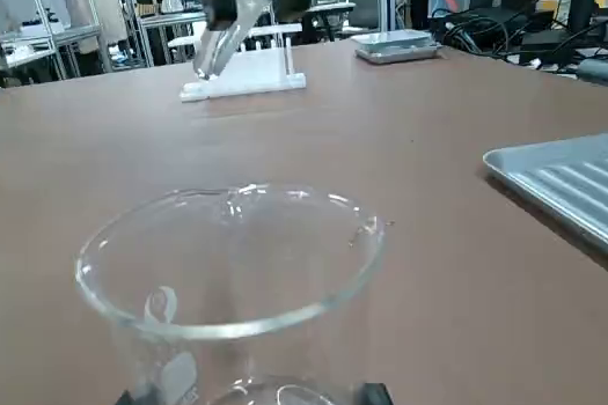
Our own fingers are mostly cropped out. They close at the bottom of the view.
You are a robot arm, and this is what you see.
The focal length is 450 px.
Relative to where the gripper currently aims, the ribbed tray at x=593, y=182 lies 241 millimeters right and 74 millimeters up.
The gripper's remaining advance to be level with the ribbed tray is 191 millimeters.
